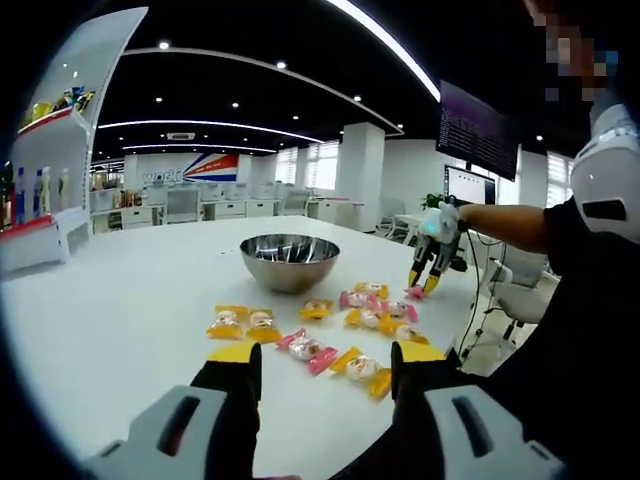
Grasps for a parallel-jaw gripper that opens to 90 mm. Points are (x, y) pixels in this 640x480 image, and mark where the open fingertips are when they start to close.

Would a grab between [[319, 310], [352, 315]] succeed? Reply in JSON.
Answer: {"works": false, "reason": "finger_hits_object"}

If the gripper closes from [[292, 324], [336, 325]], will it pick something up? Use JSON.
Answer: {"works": false, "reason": "misses"}

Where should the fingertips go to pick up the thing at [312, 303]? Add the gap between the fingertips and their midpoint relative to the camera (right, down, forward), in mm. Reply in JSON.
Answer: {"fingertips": [[300, 307], [333, 312]], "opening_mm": 58, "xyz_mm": [-16, 115, 352]}

